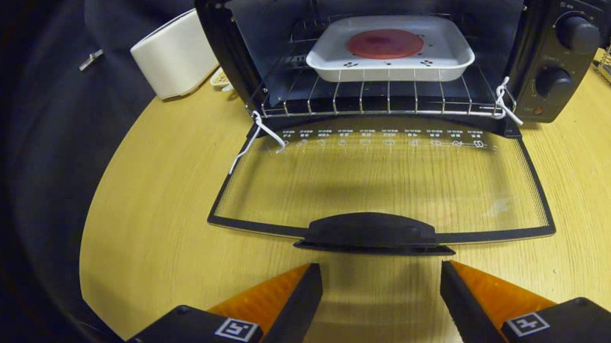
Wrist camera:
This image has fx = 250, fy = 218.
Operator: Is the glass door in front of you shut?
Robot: No, it is folded down and open.
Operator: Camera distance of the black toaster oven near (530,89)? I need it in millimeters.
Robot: About 145 millimetres from the camera.
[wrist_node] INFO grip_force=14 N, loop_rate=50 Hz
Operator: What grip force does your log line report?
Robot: 14 N
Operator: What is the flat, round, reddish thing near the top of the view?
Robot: It looks like a red disc, lying on or printed on the white tray.
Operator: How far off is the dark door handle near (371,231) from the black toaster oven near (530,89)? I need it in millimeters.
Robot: About 198 millimetres apart.
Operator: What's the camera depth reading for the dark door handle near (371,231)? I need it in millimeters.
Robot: Somewhere near 171 millimetres.
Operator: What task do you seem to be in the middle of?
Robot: I seem to be opening or closing the toaster oven's door, or handling the tray inside it.
